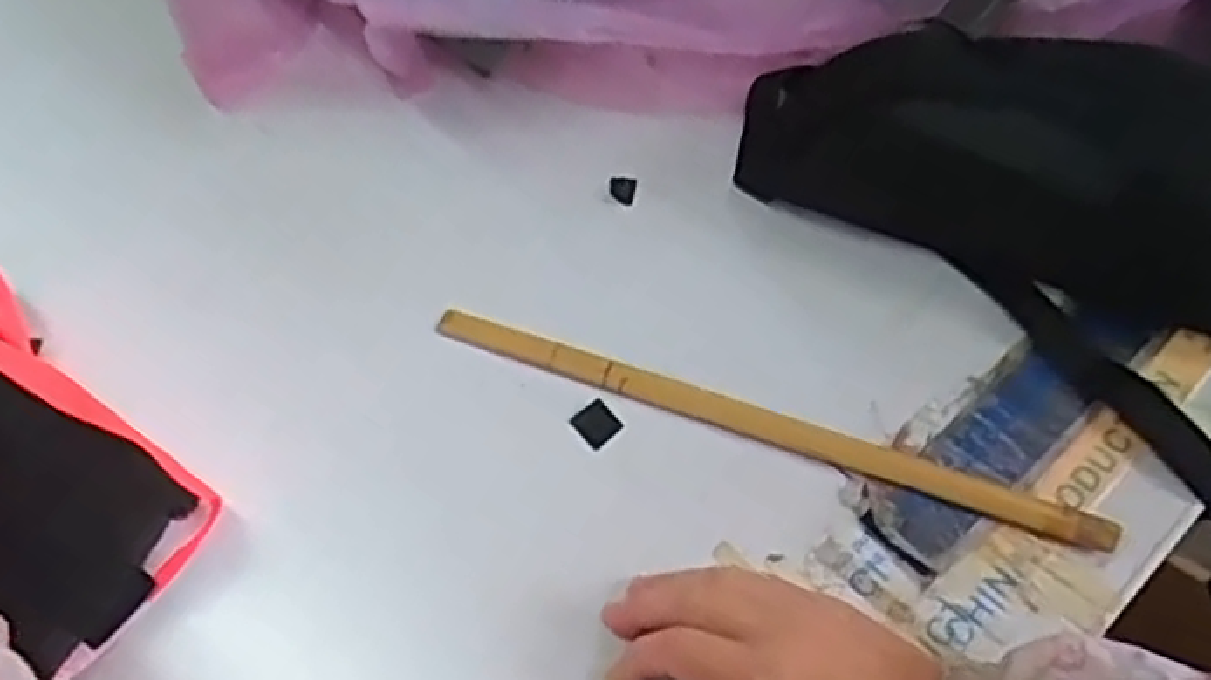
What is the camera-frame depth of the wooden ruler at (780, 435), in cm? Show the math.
Opposite edges: (439, 318), (1117, 542)
Real span across the view ≈ 35.2 cm
Apparent span = √((1117 - 439)² + (542 - 318)²) = 714 px
Focal length ≈ 1110 px
Distance from the camera = focal length × real span / apparent span = 1110 × 35.2 / 714 = 54.7 cm
